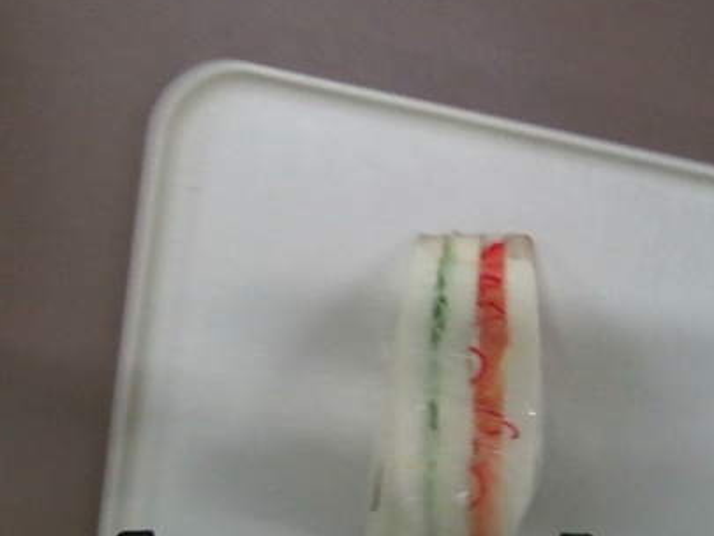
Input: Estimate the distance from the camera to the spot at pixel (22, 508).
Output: 0.320 m
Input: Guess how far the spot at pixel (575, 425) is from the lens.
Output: 0.281 m
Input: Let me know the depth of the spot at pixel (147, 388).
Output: 0.301 m
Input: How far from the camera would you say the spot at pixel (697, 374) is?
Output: 0.272 m
